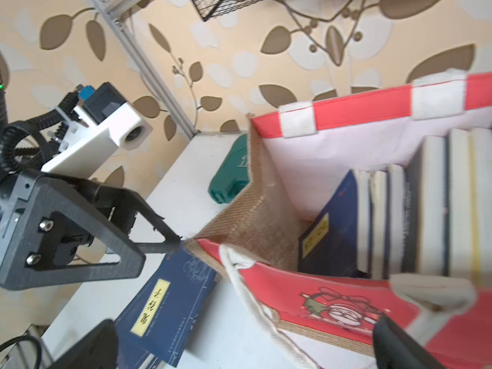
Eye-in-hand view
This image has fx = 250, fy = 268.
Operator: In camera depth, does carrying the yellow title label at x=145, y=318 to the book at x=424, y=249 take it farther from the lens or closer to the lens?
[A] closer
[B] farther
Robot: [A]
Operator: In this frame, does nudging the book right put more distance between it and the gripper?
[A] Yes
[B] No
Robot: [A]
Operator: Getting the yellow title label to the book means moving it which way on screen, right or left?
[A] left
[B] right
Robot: [B]
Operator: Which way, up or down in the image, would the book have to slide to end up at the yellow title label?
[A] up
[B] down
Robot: [B]
